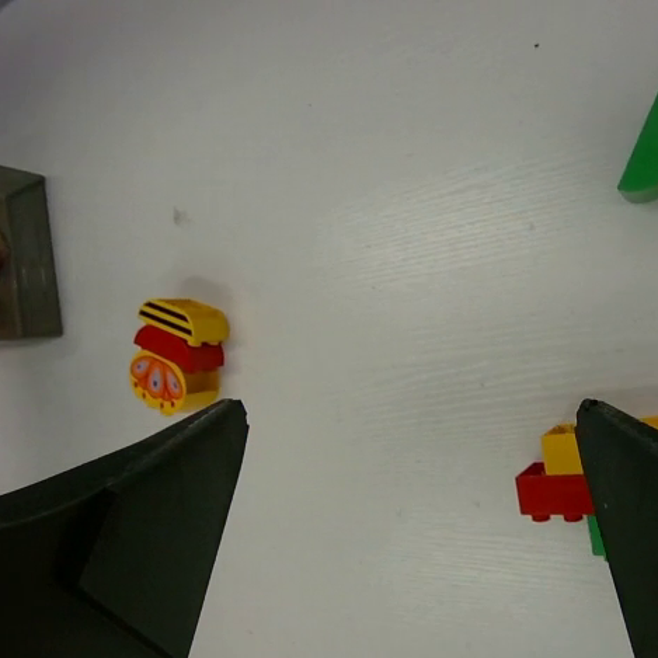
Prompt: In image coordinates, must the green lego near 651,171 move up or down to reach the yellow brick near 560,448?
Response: down

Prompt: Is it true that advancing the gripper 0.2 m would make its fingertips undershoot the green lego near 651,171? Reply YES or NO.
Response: NO

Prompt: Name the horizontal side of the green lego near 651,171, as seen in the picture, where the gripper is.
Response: left

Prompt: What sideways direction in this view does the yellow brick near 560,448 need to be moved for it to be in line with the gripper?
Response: left

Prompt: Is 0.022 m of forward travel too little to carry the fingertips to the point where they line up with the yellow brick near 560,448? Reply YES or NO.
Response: YES

